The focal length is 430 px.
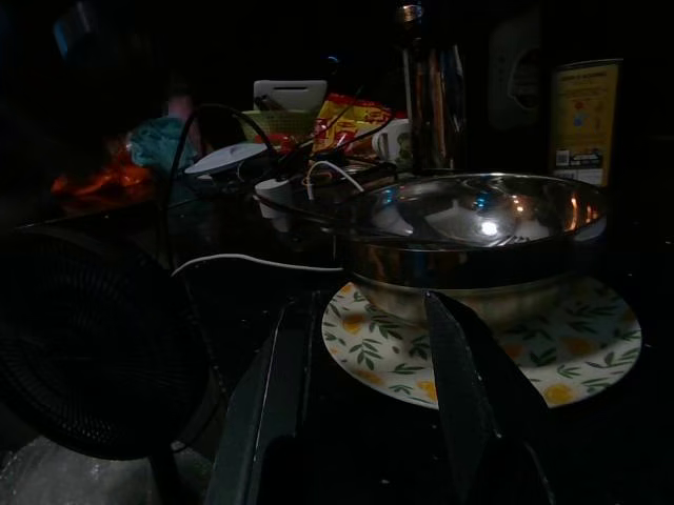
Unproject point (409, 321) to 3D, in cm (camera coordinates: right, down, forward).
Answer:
(3.9, 4.3, 24.0)

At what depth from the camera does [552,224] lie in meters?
0.261

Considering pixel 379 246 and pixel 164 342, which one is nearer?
pixel 379 246

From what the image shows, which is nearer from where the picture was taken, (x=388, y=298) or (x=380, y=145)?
(x=388, y=298)

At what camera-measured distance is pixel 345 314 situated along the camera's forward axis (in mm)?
294

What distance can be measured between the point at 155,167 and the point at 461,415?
3.499 ft

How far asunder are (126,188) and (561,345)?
0.957m

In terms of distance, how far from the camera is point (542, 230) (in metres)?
0.263

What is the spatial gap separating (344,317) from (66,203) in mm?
820

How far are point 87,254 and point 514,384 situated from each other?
22.23 inches

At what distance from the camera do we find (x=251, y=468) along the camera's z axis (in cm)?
6.1

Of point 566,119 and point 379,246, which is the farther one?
point 566,119

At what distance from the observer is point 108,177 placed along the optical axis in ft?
3.189

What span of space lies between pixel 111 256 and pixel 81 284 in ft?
0.233

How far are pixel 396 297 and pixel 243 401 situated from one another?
0.163m

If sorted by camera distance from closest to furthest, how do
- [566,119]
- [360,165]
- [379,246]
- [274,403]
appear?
[274,403] → [379,246] → [566,119] → [360,165]

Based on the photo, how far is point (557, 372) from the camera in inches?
8.29

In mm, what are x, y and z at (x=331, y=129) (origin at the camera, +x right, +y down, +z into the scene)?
(-18, -227, 850)

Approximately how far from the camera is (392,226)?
0.299m

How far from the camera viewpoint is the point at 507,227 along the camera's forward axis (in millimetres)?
281

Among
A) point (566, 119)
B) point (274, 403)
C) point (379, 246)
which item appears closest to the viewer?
point (274, 403)

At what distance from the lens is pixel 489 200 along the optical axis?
0.991 feet

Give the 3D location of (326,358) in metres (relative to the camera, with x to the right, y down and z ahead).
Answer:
(-0.008, 0.068, 0.256)
